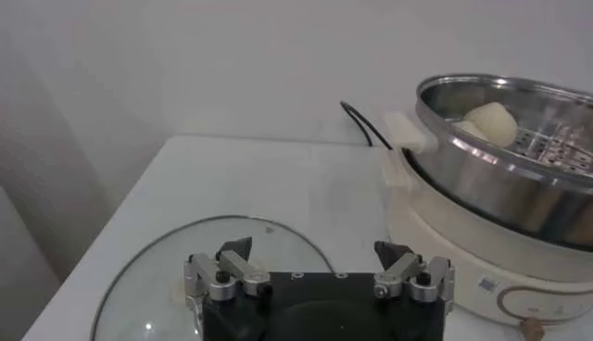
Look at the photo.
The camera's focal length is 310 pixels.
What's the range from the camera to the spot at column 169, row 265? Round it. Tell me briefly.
Depth: 40cm.

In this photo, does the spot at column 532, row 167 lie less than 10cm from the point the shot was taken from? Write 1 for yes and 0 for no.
0

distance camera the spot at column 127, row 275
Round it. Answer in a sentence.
Its depth is about 38cm.

